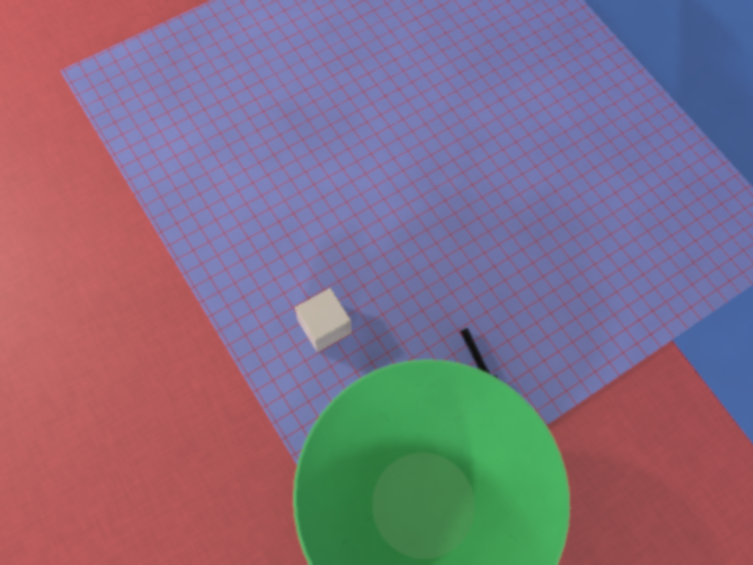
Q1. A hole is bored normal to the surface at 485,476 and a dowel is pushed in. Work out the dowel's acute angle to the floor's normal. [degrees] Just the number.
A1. 51

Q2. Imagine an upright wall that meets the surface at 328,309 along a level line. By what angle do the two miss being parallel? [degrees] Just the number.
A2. 90

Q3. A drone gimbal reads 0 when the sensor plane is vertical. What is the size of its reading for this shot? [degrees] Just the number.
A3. 68

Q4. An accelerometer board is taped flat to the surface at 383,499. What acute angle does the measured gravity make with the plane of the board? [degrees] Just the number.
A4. 90

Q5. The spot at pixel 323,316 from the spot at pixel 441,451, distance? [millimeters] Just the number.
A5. 102

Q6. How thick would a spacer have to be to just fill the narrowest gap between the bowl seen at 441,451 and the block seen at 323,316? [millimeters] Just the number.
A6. 50

